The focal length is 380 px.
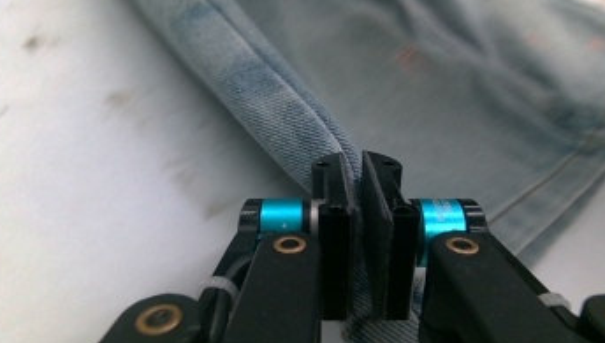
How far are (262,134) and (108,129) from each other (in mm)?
73

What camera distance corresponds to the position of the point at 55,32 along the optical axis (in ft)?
0.62

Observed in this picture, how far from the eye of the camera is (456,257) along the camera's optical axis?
6.8 centimetres

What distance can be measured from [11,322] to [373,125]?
0.16m

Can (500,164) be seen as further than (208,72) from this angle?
Yes

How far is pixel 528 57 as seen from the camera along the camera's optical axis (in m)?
0.26

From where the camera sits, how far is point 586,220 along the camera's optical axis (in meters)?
0.18

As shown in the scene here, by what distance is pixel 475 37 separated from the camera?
25.0cm

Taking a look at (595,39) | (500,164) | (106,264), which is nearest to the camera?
(106,264)

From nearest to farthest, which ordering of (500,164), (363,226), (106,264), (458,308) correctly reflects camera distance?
1. (458,308)
2. (363,226)
3. (106,264)
4. (500,164)

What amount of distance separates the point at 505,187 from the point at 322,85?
10.5cm

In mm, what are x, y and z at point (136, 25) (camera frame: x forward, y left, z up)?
(204, 86, 76)

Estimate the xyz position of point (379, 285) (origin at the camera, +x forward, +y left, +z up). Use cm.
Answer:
(8.7, -1.8, -2.6)

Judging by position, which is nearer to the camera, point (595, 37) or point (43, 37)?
point (43, 37)

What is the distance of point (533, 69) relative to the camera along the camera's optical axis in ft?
0.82

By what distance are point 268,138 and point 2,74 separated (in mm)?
124

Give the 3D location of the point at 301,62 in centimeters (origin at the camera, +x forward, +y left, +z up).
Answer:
(20.0, 0.0, 5.6)

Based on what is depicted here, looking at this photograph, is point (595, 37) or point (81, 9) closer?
point (81, 9)

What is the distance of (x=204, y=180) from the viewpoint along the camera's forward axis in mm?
152

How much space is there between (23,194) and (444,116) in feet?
0.62

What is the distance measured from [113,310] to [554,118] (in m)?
0.25

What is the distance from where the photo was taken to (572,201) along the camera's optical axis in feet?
0.62

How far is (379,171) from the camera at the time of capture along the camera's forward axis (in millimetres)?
96
